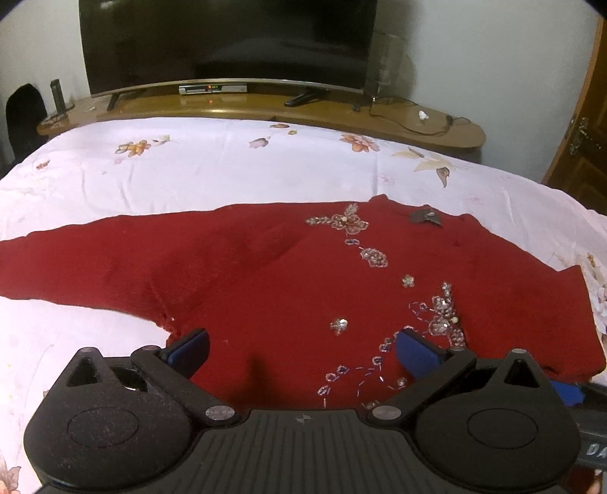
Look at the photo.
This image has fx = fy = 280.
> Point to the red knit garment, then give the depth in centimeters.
x=265, y=285, 23.3 centimeters
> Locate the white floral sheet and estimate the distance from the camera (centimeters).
x=227, y=167, 37.2 centimeters
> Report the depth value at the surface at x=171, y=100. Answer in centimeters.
83.8
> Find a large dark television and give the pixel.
x=227, y=38
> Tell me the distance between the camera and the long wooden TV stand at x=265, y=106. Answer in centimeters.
77.2
